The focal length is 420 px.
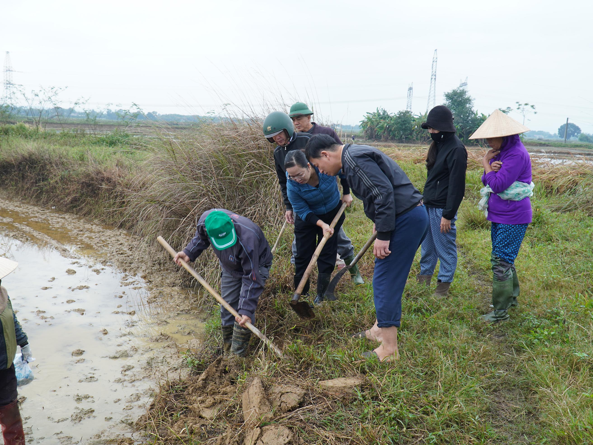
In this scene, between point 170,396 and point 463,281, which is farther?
point 463,281

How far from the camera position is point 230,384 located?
301cm

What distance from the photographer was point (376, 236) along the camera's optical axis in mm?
2630

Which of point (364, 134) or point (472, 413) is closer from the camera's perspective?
point (472, 413)

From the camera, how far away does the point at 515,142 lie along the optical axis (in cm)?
331

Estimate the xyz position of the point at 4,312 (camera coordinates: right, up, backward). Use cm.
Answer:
(-172, -53, -235)

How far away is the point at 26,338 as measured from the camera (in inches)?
99.7

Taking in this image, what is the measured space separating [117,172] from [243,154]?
13.1 feet

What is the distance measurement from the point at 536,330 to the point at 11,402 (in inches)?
145

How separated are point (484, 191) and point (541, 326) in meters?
1.12

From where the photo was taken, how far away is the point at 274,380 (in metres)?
2.73

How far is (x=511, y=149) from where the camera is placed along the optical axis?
3299 millimetres

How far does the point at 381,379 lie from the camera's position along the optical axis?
2.64 meters

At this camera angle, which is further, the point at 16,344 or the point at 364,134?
the point at 364,134

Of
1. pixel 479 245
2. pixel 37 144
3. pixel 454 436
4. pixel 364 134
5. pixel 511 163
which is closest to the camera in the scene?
pixel 454 436

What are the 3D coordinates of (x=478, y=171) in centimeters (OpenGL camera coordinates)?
(343, 96, -805)

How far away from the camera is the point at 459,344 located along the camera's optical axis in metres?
3.00

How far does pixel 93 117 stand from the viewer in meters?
14.8

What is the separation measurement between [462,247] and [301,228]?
2.67 m

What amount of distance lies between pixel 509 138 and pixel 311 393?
8.00 ft

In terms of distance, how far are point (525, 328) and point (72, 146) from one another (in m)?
12.0

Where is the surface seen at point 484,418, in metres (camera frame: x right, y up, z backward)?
(1.06, -1.11, -2.41)

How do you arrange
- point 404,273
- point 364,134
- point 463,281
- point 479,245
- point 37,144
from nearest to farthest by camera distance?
point 404,273 < point 463,281 < point 479,245 < point 37,144 < point 364,134
